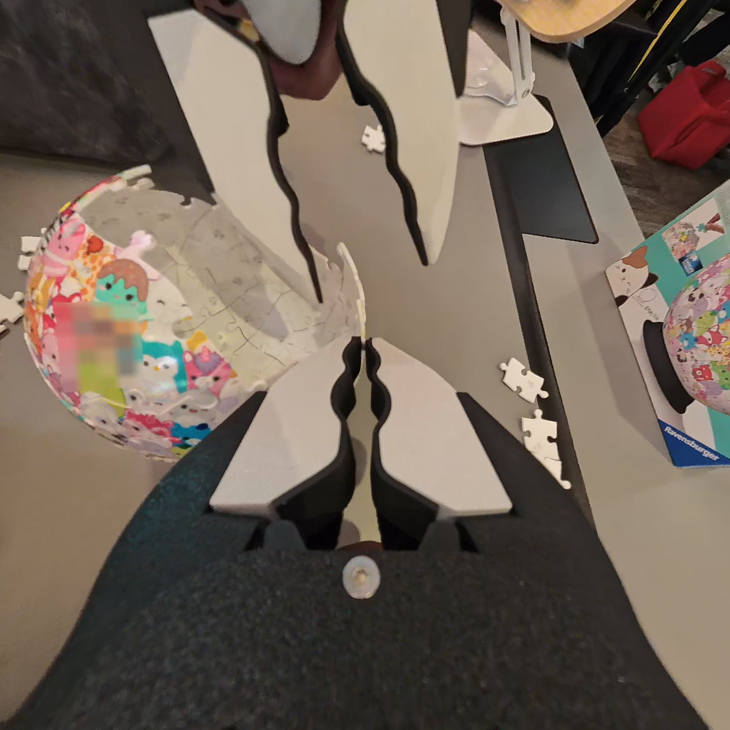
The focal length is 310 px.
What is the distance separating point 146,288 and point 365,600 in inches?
3.45

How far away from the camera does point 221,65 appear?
87 millimetres

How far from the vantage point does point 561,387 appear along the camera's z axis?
25.2 cm

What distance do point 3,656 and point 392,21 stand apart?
0.294 metres

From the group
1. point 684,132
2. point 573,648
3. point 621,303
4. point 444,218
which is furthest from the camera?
point 684,132

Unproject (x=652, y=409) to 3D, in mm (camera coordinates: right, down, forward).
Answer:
(245, 38, 261)

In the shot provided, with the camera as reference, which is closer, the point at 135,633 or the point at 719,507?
the point at 135,633

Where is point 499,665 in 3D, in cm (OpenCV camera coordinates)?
(1.8, 4.0, 4.1)

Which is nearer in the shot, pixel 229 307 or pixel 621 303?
pixel 229 307

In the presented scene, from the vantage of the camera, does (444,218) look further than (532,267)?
No

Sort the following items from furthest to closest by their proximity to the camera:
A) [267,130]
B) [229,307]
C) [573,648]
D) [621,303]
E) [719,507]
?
[621,303]
[719,507]
[229,307]
[267,130]
[573,648]

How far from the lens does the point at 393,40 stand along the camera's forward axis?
0.292 feet

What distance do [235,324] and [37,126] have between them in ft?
0.760

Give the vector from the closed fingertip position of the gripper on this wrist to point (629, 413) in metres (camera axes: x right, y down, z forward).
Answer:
(0.221, 0.050, 0.112)

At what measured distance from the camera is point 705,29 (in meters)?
1.699

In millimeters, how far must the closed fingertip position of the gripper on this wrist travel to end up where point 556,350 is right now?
207

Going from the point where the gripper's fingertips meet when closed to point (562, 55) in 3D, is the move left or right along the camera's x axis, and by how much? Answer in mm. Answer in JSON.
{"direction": "right", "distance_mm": 301}

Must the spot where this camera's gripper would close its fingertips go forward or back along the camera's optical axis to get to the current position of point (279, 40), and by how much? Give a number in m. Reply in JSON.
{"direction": "back", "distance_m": 0.037}

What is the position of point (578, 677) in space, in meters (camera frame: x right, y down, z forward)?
(0.028, 0.041, 0.040)

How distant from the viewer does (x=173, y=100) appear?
0.090 m

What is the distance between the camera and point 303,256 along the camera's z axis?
118 millimetres

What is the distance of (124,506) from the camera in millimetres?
170

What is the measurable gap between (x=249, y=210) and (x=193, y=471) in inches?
3.43

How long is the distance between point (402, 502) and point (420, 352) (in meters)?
0.180

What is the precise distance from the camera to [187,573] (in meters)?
0.053

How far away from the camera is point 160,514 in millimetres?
61

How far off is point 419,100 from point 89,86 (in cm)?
24.5
